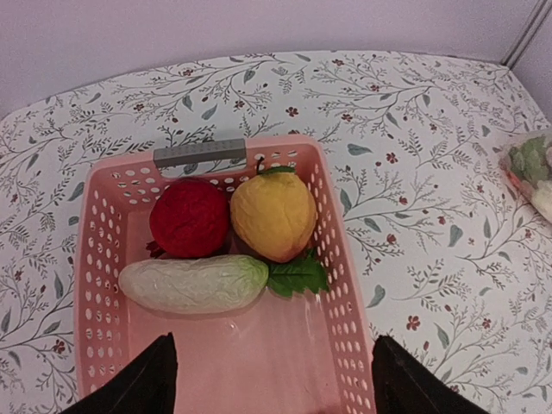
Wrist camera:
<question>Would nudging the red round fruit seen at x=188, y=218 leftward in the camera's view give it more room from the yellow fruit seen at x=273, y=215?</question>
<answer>Yes.</answer>
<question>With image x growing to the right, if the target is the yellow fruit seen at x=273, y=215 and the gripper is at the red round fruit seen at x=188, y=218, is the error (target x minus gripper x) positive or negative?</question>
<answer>Positive.</answer>
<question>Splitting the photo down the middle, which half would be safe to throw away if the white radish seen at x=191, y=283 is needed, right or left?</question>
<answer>Right.</answer>
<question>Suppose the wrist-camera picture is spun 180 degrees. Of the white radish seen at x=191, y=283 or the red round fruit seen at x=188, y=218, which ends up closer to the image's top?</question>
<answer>The white radish.</answer>
